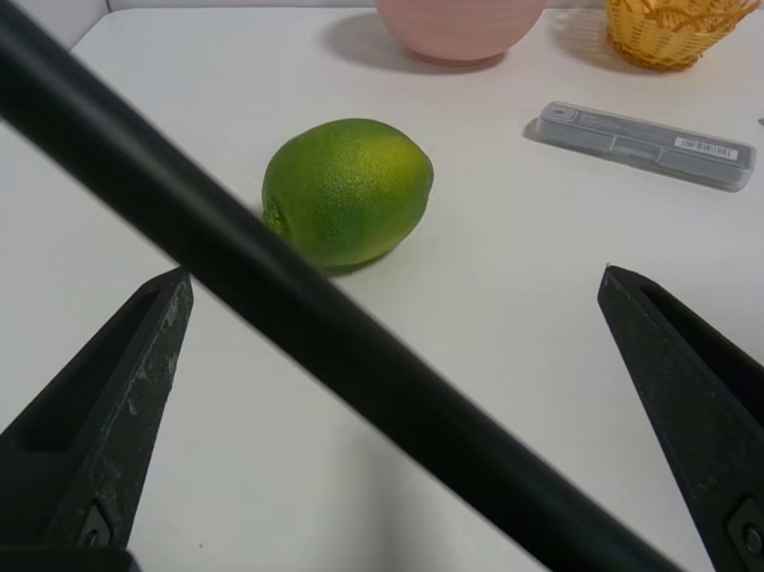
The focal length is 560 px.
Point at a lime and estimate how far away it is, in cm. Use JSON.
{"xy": [349, 173], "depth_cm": 23.4}
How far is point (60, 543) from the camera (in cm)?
6.4
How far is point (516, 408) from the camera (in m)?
0.22
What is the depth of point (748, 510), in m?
0.08
